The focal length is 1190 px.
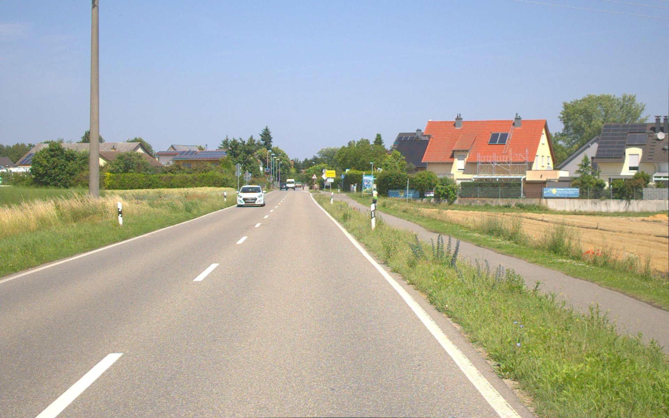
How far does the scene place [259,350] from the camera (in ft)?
36.2

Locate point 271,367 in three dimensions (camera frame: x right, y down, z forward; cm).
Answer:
(-51, 135, 995)

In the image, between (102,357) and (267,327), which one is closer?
(102,357)

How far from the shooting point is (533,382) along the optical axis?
9.26 m

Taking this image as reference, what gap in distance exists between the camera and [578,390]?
8.49 m

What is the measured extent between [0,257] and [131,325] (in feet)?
36.0

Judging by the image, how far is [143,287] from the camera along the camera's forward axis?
56.9 ft

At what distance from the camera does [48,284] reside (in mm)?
17962

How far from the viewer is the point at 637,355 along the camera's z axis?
33.9 ft

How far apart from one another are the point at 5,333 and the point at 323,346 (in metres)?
3.31

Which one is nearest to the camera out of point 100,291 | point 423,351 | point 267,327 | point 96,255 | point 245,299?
point 423,351

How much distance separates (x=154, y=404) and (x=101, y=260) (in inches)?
618

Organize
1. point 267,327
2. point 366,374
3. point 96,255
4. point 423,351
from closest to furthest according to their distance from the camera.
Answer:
point 366,374, point 423,351, point 267,327, point 96,255

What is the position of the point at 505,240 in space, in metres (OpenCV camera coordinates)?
(6.22, 1.28, 42.91)

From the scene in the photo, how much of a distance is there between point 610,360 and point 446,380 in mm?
1653

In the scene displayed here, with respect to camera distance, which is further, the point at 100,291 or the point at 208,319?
the point at 100,291

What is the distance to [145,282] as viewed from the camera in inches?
709

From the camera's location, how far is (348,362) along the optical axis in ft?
34.1

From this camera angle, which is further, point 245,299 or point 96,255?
point 96,255

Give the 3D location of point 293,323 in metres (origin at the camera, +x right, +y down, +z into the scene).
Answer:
(-0.43, 1.29, 13.14)

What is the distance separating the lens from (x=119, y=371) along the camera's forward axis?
963 cm

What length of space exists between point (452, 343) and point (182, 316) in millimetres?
3445

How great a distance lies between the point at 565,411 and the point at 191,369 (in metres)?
3.36
